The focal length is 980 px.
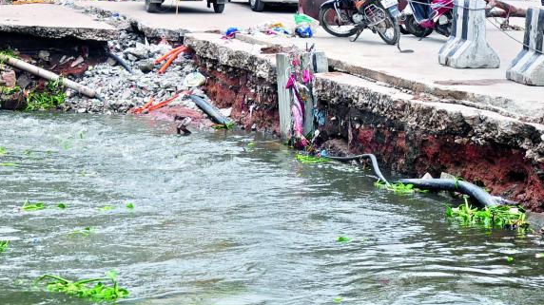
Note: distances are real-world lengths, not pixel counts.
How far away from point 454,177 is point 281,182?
1.59 m

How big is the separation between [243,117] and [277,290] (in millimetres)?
6651

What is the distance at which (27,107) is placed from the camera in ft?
44.8

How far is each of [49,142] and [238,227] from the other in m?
4.51

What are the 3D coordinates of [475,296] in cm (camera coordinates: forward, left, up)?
(595, -123, -87)

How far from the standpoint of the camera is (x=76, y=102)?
13.8 metres

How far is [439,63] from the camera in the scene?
37.0 ft

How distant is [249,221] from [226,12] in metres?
11.9

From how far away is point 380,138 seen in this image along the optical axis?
964 centimetres

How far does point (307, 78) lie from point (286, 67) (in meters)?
0.29

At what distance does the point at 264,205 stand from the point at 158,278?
2132mm

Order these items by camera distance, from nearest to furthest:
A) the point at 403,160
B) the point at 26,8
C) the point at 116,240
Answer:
the point at 116,240 → the point at 403,160 → the point at 26,8

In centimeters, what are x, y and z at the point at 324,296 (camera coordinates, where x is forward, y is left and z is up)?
(592, -32, -87)

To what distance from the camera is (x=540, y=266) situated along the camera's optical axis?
21.6 feet

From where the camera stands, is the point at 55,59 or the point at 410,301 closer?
the point at 410,301

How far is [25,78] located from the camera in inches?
550

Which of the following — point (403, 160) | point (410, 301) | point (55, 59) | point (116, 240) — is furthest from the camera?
point (55, 59)

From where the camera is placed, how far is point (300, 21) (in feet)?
47.6

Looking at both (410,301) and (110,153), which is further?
(110,153)

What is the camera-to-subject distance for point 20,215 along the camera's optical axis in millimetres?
7779

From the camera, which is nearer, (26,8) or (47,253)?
(47,253)

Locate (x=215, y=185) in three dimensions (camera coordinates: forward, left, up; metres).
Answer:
(8.94, 0.52, -0.30)

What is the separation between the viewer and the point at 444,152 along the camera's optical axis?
868 centimetres
